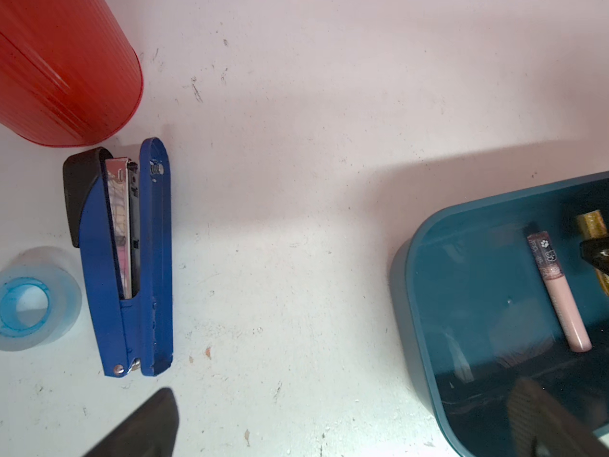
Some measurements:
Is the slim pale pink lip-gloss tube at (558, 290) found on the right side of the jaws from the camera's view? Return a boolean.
True
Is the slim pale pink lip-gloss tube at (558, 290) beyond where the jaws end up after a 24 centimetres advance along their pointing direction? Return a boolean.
False
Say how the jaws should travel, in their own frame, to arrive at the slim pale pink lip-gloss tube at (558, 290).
Right by 20.7 centimetres; down by 9.4 centimetres; forward by 17.4 centimetres
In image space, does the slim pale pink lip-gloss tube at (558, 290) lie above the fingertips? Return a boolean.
True
